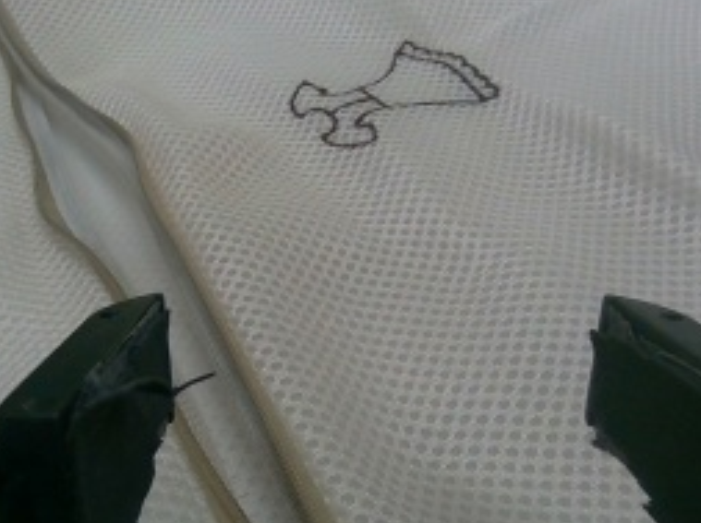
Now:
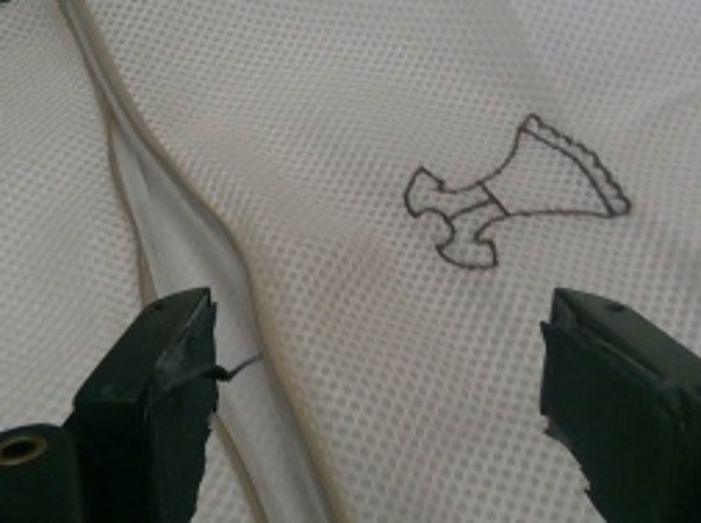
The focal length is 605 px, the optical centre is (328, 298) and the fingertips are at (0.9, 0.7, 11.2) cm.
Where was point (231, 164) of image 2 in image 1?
[128, 95]
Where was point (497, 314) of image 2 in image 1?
[380, 176]
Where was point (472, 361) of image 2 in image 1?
[359, 213]
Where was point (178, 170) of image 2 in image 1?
[78, 99]
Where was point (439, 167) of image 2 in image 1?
[321, 80]
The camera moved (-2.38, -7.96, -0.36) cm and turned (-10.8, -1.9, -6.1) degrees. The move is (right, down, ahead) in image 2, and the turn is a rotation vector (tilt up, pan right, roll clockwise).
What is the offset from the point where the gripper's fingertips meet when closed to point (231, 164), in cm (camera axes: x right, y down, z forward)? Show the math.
Match in image 1: (128, 95)
Lens distortion: small
With the camera's turn undone = (128, 95) rotated by (10.8, 1.9, 6.1) degrees = (164, -61)
Shift in y = -61 - 164 = -225 px
Pixels from centre = -61 - 298 = -359 px
Depth = (focal length · move down - pixels from centre · move ahead) / shift = (605 · (-7.96) - (-359) · (-0.36)) / (-225) = (-4815.8 - 129.24) / (-225) = -4945.04 / (-225) = 22.0 cm
Right of the camera = (x - centre x) · depth / focal length = (231 - 328) · 22.0 / 605 = -3.5 cm
Down from the camera = (y - centre y) · depth / focal length = (164 - 298) · 22.0 / 605 = -4.9 cm
From the fingertips = (right, down, depth) - fingertips = (-3.5, -4.9, 22.0) - (0.9, 0.7, 11.2) = (-4.4, -5.6, 10.8) cm
Between the fingers? no
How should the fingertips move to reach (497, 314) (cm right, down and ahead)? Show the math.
Match in image 1: (380, 176)
Lens distortion: small
With the camera's turn undone = (380, 176) rotated by (10.8, 1.9, 6.1) degrees = (424, 58)
Shift in y = 58 - 314 = -256 px
Pixels from centre = 58 - 298 = -240 px
Depth = (focal length · move down - pixels from centre · move ahead) / shift = (605 · (-7.96) - (-240) · (-0.36)) / (-256) = (-4815.8 - 86.4) / (-256) = -4902.2 / (-256) = 19.1 cm
Right of the camera = (x - centre x) · depth / focal length = (497 - 328) · 19.1 / 605 = 5.3 cm
Down from the camera = (y - centre y) · depth / focal length = (314 - 298) · 19.1 / 605 = 0.5 cm
From the fingertips = (right, down, depth) - fingertips = (5.3, 0.5, 19.1) - (0.9, 0.7, 11.2) = (4.4, -0.2, 7.9) cm
Between the fingers? no
